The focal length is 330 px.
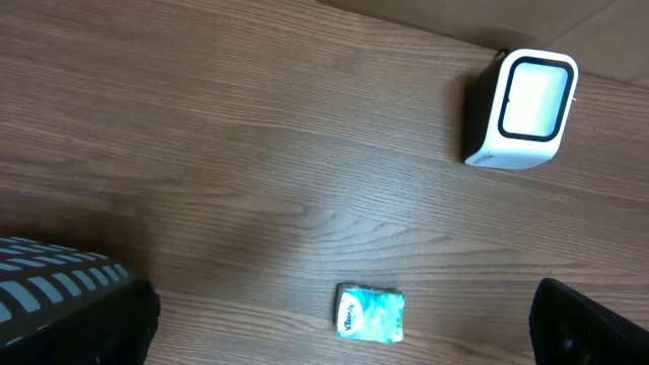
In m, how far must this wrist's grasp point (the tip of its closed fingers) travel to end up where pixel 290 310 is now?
0.308

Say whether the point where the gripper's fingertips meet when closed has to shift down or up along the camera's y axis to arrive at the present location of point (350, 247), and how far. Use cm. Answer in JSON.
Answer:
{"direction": "down", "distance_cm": 4.3}

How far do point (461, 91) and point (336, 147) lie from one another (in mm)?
182

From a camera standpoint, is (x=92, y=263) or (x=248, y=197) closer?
(x=92, y=263)

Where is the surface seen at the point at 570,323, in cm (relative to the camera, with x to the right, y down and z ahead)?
(4.8, 2.8, 6.4)

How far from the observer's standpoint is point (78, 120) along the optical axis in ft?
1.224

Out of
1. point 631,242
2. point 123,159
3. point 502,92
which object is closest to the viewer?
point 502,92

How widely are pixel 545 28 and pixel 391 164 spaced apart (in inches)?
9.50

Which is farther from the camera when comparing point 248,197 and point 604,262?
point 604,262

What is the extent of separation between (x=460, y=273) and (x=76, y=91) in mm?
504

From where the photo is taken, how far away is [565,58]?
34.7cm

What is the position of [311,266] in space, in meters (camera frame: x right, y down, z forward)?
(-0.017, 0.097, 0.385)

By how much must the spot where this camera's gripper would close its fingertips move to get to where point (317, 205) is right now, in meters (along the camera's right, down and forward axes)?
(-0.009, -0.008, 0.298)

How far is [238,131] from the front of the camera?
0.391m

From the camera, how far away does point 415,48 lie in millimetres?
424

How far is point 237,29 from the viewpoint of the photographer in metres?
0.402

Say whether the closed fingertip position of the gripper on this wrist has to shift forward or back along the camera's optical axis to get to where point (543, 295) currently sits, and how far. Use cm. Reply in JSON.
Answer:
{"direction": "back", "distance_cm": 2.4}

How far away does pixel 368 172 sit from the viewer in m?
0.403

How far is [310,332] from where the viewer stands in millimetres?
379

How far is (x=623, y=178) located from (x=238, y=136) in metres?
0.509

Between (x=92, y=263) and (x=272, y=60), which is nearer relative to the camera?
(x=92, y=263)

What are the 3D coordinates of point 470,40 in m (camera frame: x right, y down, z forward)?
(0.189, -0.189, 0.430)

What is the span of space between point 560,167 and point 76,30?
0.625 m

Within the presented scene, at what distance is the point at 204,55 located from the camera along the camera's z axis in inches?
15.55

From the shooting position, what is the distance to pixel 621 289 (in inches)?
16.72

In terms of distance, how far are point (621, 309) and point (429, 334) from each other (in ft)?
0.854

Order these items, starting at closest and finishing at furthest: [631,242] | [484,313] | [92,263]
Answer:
[92,263] → [484,313] → [631,242]
